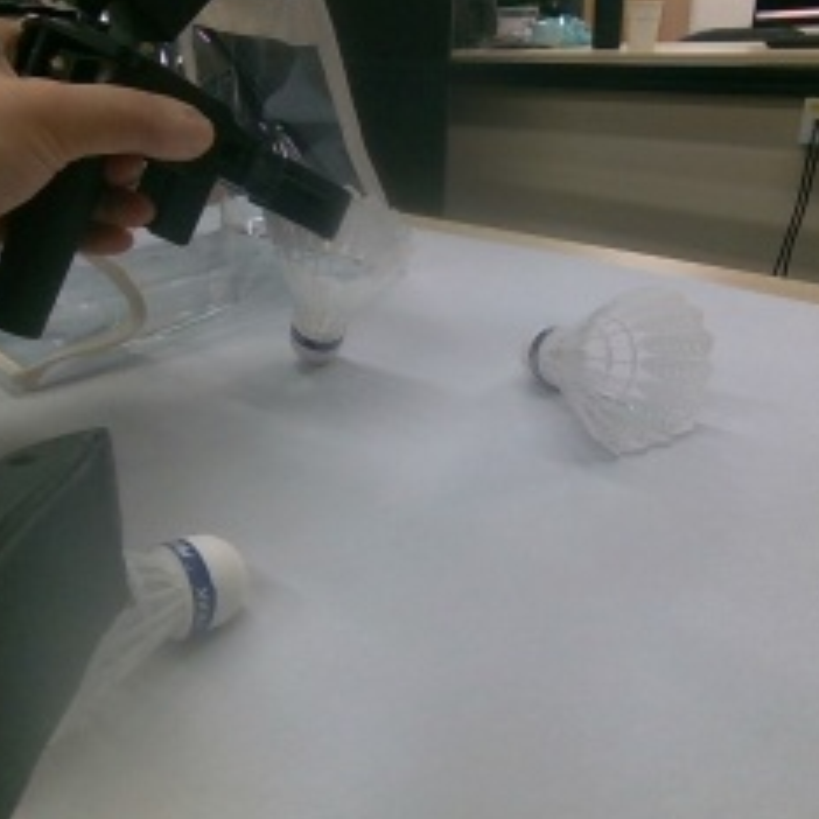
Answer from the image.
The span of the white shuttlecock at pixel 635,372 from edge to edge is 6 centimeters.
